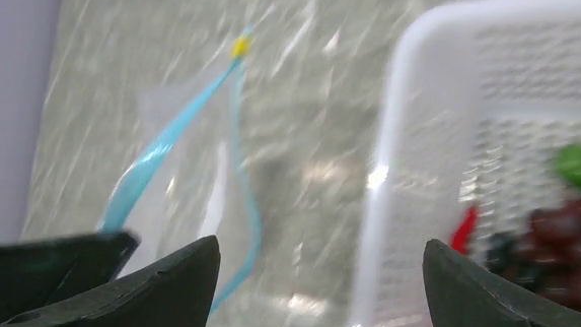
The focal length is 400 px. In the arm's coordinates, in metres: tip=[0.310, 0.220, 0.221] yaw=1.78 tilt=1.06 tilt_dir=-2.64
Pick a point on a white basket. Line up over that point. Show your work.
White basket: pixel (503, 78)
Going straight down, the gripper lands at: (441, 245)
Gap right in the picture ~ 0.056 m
Gap up in the picture ~ 0.120 m
Picture right, in the arm's axes = (cos(yaw), sin(yaw)) = (cos(1.78), sin(1.78)) = (-0.208, 0.978)
Picture up, in the arm's axes = (-sin(yaw), cos(yaw)) = (-0.978, -0.208)
Move = gap right * picture right + gap up * picture up = 0.056 * (-0.208, 0.978) + 0.120 * (-0.978, -0.208) = (-0.129, 0.030) m
New position = tip + move = (0.310, 0.220) + (-0.129, 0.030) = (0.181, 0.250) m
Length of the move = sqrt((-0.129)**2 + 0.030**2) = 0.132 m
Lined up to begin with (within 0.02 m)? 0.132 >= 0.02, so no
